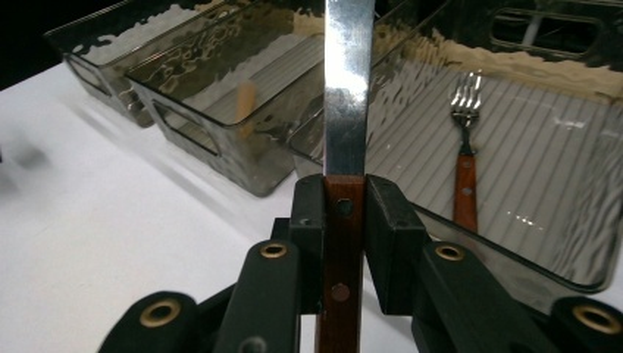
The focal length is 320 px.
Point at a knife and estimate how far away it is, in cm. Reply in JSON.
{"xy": [348, 15], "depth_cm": 8.2}
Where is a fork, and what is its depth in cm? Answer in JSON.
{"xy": [466, 94], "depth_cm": 31.0}
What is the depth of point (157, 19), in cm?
45.5
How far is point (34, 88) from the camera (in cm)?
45.7
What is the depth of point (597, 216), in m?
0.17
